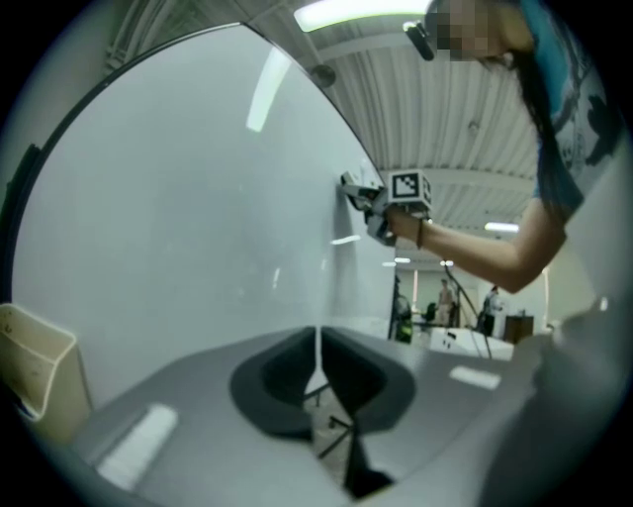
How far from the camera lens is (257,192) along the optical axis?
0.22 metres

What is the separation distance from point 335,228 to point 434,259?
5.36 meters

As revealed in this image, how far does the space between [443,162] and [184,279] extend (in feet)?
9.16

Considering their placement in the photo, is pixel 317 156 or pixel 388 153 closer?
pixel 317 156

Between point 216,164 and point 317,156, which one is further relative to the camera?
point 317,156

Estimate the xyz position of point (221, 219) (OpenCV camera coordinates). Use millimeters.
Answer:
(-131, -46, 178)

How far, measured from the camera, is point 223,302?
176 mm

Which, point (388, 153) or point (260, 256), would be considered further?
point (388, 153)

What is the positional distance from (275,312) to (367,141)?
2.21 metres

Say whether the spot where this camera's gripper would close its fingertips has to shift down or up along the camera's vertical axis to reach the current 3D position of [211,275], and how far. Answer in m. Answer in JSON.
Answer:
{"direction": "up", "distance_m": 0.024}

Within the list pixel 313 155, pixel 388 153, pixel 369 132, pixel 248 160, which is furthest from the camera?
pixel 388 153

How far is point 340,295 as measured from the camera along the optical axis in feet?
1.28

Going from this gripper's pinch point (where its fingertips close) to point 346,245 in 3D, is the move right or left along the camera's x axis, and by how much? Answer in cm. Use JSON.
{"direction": "right", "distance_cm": 7.3}

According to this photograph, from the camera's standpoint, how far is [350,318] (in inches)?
16.81

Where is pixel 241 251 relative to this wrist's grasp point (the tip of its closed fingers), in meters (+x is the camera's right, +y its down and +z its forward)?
(-0.118, -0.056, 0.091)

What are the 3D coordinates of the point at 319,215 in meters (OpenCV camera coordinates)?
(0.004, -0.086, 0.334)

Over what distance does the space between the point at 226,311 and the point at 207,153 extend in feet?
0.72

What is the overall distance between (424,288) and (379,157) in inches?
178.42

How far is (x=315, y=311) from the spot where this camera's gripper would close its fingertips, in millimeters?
215

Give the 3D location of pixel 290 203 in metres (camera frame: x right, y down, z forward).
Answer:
(-0.053, -0.094, 0.271)

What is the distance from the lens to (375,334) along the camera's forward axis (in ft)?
2.02

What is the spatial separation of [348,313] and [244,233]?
1.178 ft

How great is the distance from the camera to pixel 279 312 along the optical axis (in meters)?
0.24

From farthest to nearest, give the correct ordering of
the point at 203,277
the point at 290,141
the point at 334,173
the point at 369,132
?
the point at 369,132 > the point at 334,173 > the point at 290,141 > the point at 203,277

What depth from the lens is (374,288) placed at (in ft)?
1.92

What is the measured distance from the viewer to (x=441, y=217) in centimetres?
285.4

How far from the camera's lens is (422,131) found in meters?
1.27
